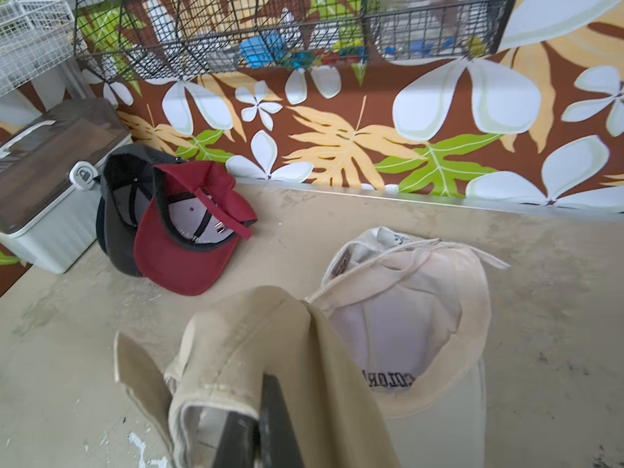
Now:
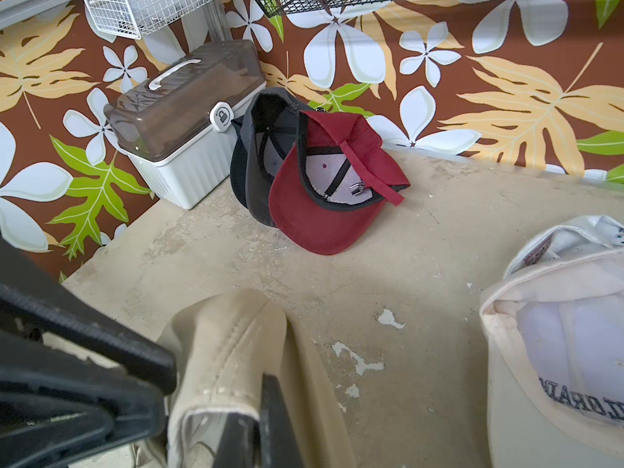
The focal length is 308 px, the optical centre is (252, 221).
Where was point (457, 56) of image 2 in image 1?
[280, 107]
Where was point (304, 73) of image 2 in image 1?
[167, 122]
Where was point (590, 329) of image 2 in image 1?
[381, 318]
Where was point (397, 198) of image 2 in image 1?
[247, 233]
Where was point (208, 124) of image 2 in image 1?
[69, 184]
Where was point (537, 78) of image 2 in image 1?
[336, 121]
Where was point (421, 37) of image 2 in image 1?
[250, 92]
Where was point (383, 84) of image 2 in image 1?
[233, 130]
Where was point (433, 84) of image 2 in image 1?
[269, 128]
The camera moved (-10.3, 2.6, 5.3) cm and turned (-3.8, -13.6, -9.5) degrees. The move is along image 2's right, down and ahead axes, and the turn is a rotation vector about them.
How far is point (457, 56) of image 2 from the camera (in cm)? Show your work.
Same point in image 1: (280, 107)
Lens distortion: small, but non-square pixels can throw off triangulation
Depth ≈ 49.2 cm
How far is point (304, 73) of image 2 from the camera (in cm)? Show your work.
Same point in image 1: (167, 122)
Lens distortion: small, but non-square pixels can throw off triangulation
Depth ≈ 70.9 cm
